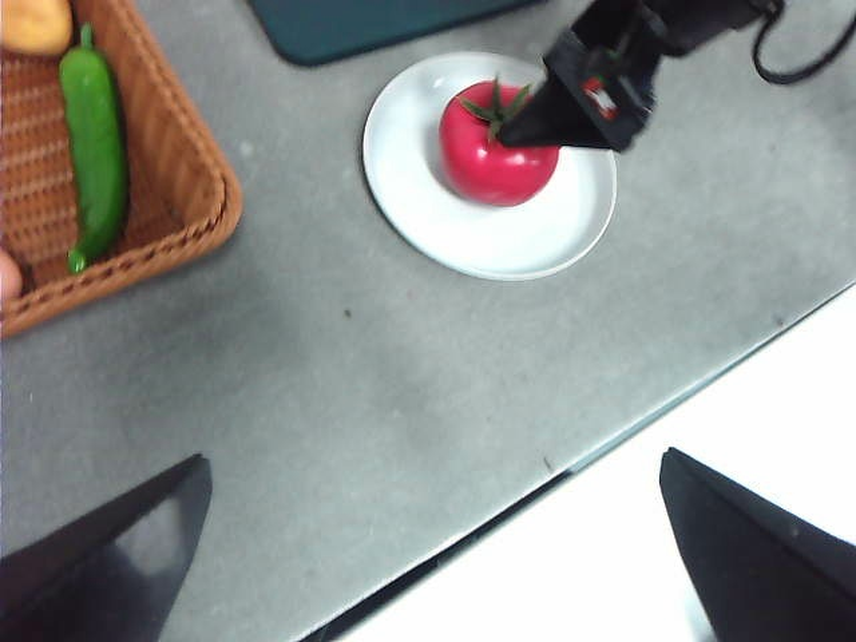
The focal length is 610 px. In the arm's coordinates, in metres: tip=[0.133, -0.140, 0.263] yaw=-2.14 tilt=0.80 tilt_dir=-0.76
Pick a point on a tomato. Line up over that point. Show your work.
Tomato: at (488, 173)
Going straight down, the gripper lands at: (358, 550)
Error right in the image ≈ 0.071 m
Error up in the image ≈ 0.227 m
Image right, in the arm's axes = (cos(yaw), sin(yaw)) = (cos(-2.14), sin(-2.14)) = (-0.539, -0.842)
Image up, in the arm's axes = (-sin(yaw), cos(yaw)) = (0.842, -0.539)
Move = error right · image right + error up · image up = 0.071 · (-0.539, -0.842) + 0.227 · (0.842, -0.539) = (0.153, -0.182) m
Goal = tip + move = (0.133, -0.140) + (0.153, -0.182) = (0.286, -0.322) m
Distance to move = √(0.153² + (-0.182)²) = 0.238 m
Lined up before moving (within 0.02 m)? 0.238 ≥ 0.02, so no
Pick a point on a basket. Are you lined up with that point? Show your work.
Basket: at (185, 190)
Going straight down, the gripper lands at: (358, 550)
Error right in the image ≈ -0.113 m
Error up in the image ≈ 0.193 m
Image right, in the arm's axes = (cos(yaw), sin(yaw)) = (cos(-2.14), sin(-2.14)) = (-0.539, -0.842)
Image up, in the arm's axes = (-sin(yaw), cos(yaw)) = (0.842, -0.539)
Move = error right · image right + error up · image up = -0.113 · (-0.539, -0.842) + 0.193 · (0.842, -0.539) = (0.223, -0.009) m
Goal = tip + move = (0.133, -0.140) + (0.223, -0.009) = (0.356, -0.149) m
Distance to move = √(0.223² + (-0.009)²) = 0.223 m
Lined up (within 0.02 m)? 0.223 ≥ 0.02, so no
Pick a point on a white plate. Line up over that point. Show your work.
White plate: at (532, 240)
Going straight down, the gripper lands at: (358, 550)
Error right in the image ≈ 0.114 m
Error up in the image ≈ 0.207 m
Image right, in the arm's axes = (cos(yaw), sin(yaw)) = (cos(-2.14), sin(-2.14)) = (-0.539, -0.842)
Image up, in the arm's axes = (-sin(yaw), cos(yaw)) = (0.842, -0.539)
Move = error right · image right + error up · image up = 0.114 · (-0.539, -0.842) + 0.207 · (0.842, -0.539) = (0.113, -0.208) m
Goal = tip + move = (0.133, -0.140) + (0.113, -0.208) = (0.246, -0.348) m
Distance to move = √(0.113² + (-0.208)²) = 0.237 m
Lined up before moving (within 0.02 m)? 0.237 ≥ 0.02, so no
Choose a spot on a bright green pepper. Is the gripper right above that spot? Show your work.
Bright green pepper: at (99, 159)
Going straight down, the gripper lands at: (358, 550)
Error right in the image ≈ -0.162 m
Error up in the image ≈ 0.209 m
Image right, in the arm's axes = (cos(yaw), sin(yaw)) = (cos(-2.14), sin(-2.14)) = (-0.539, -0.842)
Image up, in the arm's axes = (-sin(yaw), cos(yaw)) = (0.842, -0.539)
Move = error right · image right + error up · image up = -0.162 · (-0.539, -0.842) + 0.209 · (0.842, -0.539) = (0.263, 0.024) m
Goal = tip + move = (0.133, -0.140) + (0.263, 0.024) = (0.396, -0.116) m
Distance to move = √(0.263² + 0.024²) = 0.264 m
Lined up (within 0.02 m)? 0.264 ≥ 0.02, so no
